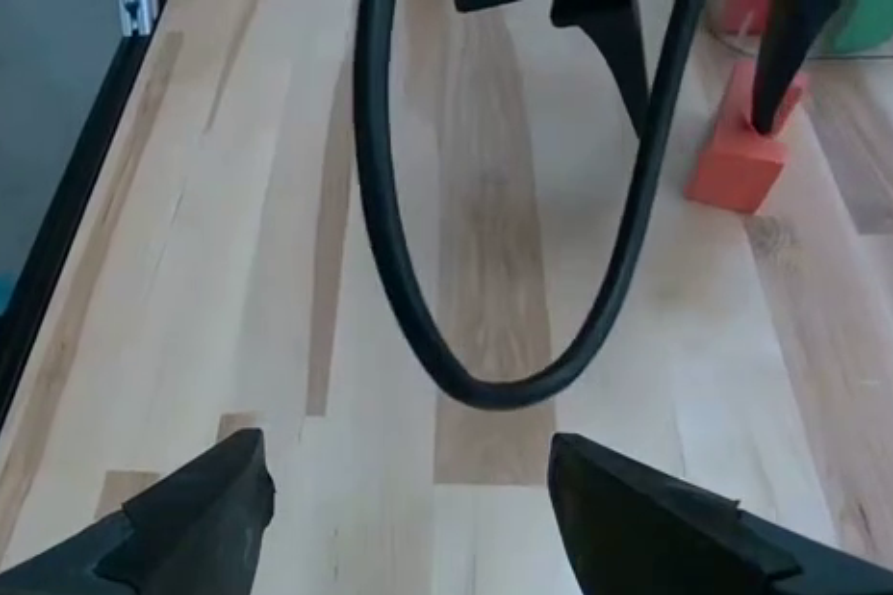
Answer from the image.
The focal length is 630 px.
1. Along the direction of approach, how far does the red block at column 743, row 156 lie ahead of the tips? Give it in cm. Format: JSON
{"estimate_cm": 17}
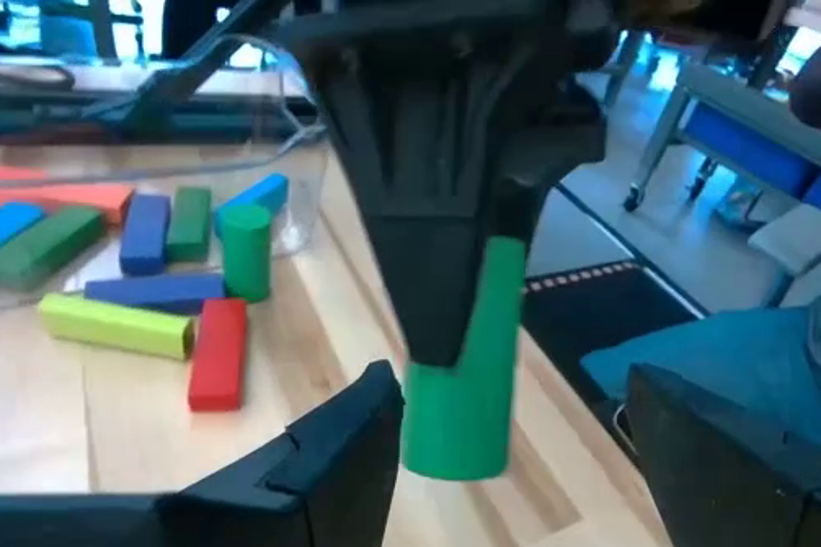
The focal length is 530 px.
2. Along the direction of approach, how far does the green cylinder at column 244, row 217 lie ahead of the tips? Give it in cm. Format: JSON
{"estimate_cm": 22}
